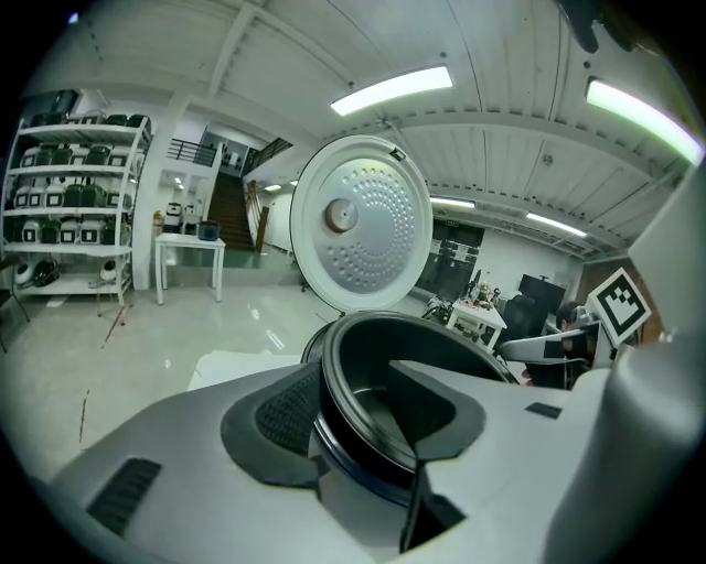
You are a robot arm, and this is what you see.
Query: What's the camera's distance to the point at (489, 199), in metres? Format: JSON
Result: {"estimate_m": 2.551}
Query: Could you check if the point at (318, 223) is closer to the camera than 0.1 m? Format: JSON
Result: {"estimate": false}
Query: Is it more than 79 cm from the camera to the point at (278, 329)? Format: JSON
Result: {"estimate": true}
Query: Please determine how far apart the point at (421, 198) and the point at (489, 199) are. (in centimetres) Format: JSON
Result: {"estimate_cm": 370.5}
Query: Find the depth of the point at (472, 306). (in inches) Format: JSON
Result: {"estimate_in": 70.9}
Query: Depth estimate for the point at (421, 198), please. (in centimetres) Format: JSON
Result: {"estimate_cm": 27.4}
